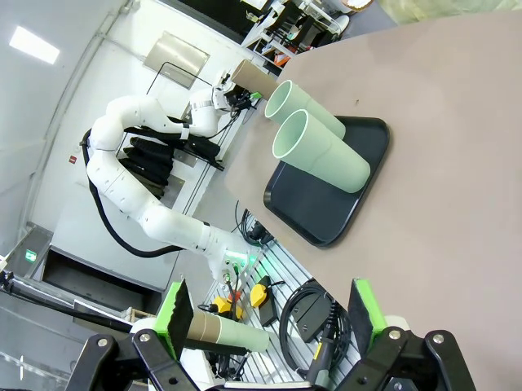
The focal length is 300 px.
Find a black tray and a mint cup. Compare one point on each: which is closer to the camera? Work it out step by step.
Black tray: at (312, 207), depth ≈ 59.8 cm
Mint cup: at (303, 144), depth ≈ 41.7 cm
Depths: 41.7 < 59.8
Closer: mint cup
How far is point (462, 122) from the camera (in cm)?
35.8
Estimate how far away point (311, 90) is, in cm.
82.3
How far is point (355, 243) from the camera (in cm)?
46.4
